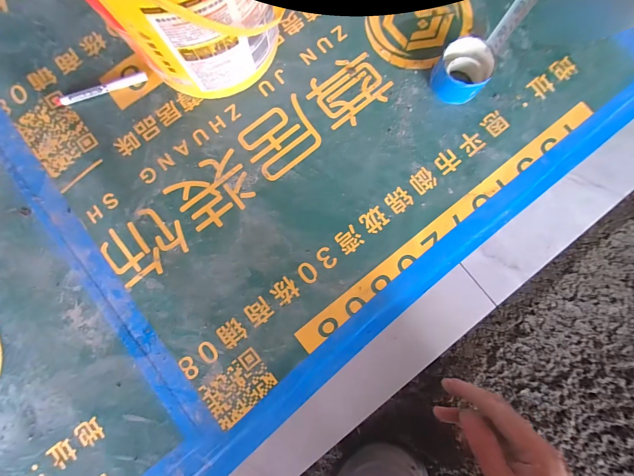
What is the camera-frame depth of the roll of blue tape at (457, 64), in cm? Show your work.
Opposite edges: (483, 40), (442, 101)
Physical size across the view ≈ 10.9 cm
Size in pixels = √((483 - 442)² + (101 - 40)²) = 73 px
Focal length ≈ 280 px
Distance = focal length · physical size / size in pixels = 280 · 10.9 / 73 = 41.8 cm
